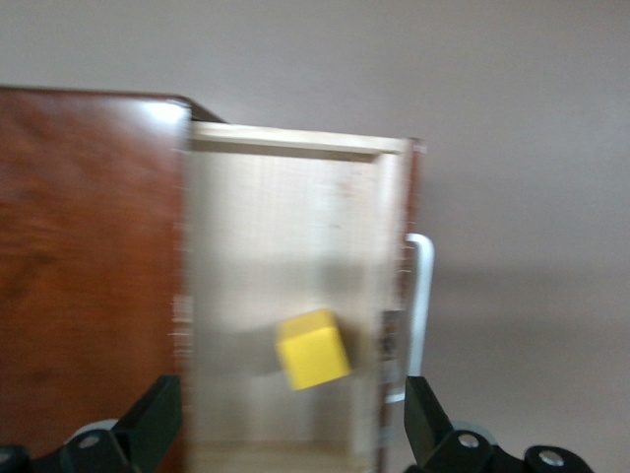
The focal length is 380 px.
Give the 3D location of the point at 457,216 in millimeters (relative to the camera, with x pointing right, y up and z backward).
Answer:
(176, 31, -483)

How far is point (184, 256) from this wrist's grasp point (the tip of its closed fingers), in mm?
153

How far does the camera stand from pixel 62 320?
28.0cm

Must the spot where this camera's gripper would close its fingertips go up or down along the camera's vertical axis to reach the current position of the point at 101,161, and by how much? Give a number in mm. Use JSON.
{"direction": "up", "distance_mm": 117}

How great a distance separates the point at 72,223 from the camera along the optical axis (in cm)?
26.9

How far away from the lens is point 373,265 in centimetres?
35.2

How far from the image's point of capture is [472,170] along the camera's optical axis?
47.4cm

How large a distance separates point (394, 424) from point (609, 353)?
309 millimetres

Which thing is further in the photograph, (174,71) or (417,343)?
(417,343)

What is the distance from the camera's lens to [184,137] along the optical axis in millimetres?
265

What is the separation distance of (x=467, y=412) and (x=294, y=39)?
536mm

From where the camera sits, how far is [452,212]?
0.482 meters

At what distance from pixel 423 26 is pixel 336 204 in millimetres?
257

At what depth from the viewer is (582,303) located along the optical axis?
1.649 ft

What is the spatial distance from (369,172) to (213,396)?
272 mm

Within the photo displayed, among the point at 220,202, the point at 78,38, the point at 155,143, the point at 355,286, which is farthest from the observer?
the point at 78,38

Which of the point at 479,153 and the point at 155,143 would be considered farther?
the point at 479,153

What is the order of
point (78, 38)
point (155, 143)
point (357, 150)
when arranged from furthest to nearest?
point (78, 38), point (357, 150), point (155, 143)

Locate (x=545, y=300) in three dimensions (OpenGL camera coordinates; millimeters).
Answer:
(302, -79, -502)

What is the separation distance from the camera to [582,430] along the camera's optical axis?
0.532m

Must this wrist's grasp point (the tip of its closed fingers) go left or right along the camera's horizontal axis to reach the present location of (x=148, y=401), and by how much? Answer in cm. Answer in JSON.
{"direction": "left", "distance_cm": 4.8}

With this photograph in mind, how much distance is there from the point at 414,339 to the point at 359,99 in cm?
31.6

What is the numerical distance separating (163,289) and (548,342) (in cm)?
49.5

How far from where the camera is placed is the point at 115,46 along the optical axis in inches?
17.55

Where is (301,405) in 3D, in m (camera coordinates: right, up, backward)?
(-0.017, -0.173, -0.399)

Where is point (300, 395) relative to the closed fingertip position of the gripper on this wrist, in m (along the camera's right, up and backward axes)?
(-0.008, -0.099, -0.233)

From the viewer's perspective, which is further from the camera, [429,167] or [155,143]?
[429,167]
